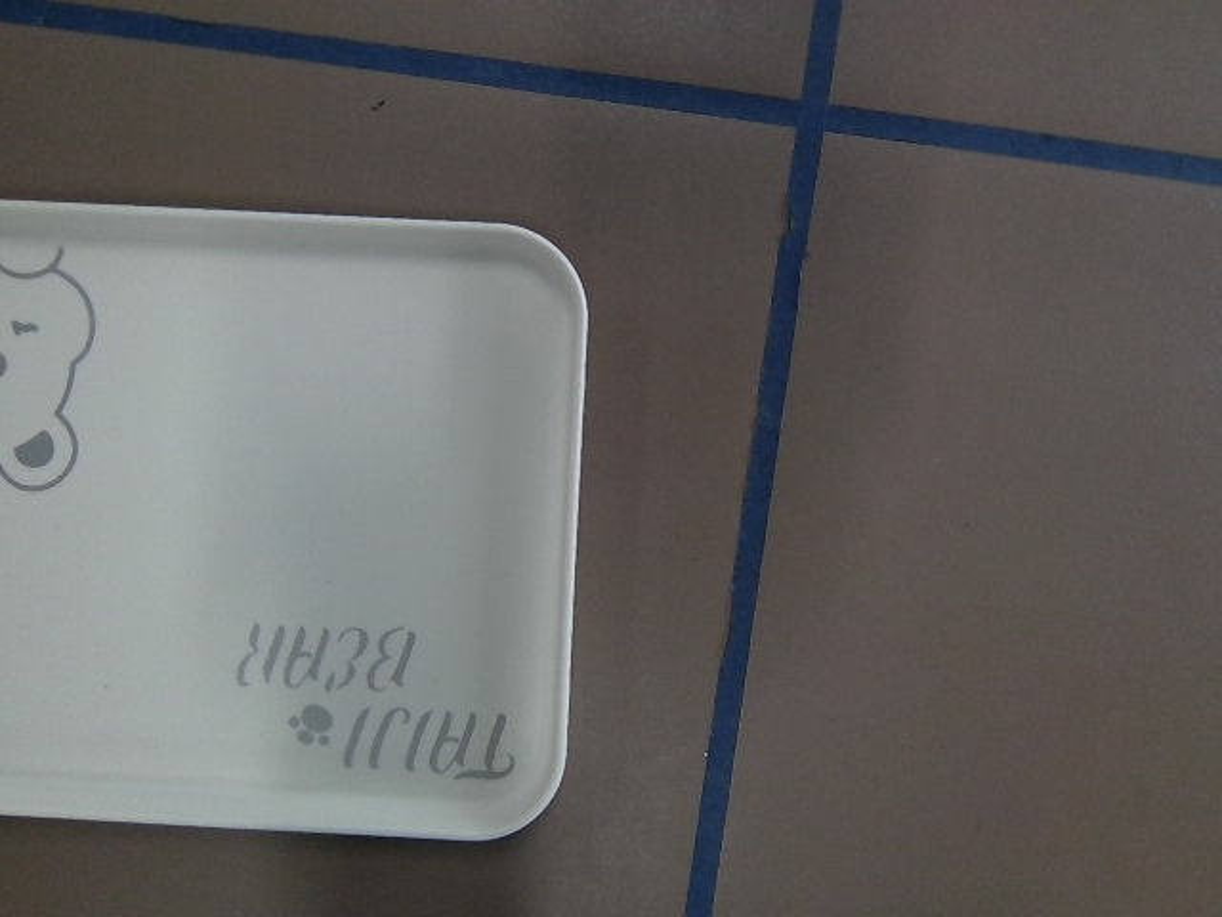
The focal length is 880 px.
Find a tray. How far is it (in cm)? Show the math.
Location: (291, 434)
Endpoints: (266, 827), (295, 217)
Size in pixels = √((295 - 266)² + (827 - 217)²) = 611 px
Physical size ≈ 22.7 cm
Distance from the camera = focal length × physical size / size in pixels = 880 × 22.7 / 611 = 32.7 cm
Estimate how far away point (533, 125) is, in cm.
32.8
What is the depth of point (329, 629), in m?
0.33
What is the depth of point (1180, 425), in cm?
33.3
